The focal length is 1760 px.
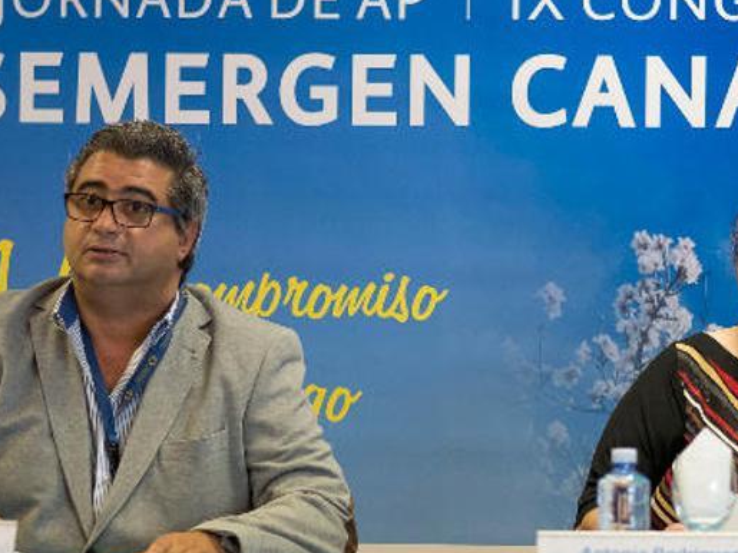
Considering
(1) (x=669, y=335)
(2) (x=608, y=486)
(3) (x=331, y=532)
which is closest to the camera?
(2) (x=608, y=486)

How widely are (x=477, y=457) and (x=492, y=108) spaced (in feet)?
3.02

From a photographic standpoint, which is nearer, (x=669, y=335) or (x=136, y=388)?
(x=136, y=388)

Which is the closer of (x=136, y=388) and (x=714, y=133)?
(x=136, y=388)

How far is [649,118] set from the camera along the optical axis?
4.58 meters

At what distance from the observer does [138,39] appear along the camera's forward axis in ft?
15.5

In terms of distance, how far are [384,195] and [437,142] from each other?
7.8 inches

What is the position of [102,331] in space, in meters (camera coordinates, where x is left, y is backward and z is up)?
(0.48, -3.18, -0.10)

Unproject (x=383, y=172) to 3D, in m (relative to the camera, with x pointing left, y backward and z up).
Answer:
(-0.04, -4.65, 0.28)

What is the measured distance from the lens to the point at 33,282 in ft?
15.4

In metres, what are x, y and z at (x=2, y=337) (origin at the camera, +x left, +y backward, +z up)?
(0.65, -3.11, -0.11)

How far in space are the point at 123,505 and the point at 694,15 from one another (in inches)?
92.2

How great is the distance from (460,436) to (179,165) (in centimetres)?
163

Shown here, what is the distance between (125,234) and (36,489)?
0.48m

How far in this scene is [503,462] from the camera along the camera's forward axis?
459 cm

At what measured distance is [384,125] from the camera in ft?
15.3

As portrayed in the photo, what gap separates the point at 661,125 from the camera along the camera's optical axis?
15.0ft

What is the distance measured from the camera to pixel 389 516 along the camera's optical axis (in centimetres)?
462

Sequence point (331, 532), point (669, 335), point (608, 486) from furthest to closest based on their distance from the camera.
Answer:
point (669, 335) → point (331, 532) → point (608, 486)

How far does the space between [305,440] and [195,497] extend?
0.22 meters

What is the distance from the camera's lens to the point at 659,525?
3.20 m

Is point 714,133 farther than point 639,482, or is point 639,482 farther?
point 714,133

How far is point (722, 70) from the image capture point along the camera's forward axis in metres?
4.57
